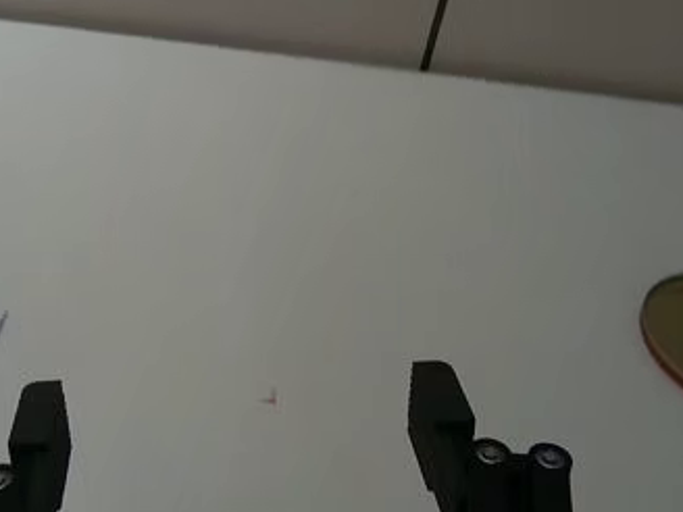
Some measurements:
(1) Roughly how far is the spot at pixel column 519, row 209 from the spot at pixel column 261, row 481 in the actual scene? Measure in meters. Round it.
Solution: 0.18
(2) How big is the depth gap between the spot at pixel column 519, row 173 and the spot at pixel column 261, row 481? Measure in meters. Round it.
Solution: 0.12
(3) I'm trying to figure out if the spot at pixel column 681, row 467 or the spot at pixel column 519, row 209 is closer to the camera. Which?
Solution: spot at pixel column 681, row 467
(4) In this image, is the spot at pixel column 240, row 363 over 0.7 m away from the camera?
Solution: No
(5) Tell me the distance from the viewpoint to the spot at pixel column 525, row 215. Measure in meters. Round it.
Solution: 0.38
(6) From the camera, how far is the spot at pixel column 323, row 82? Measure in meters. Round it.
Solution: 0.42
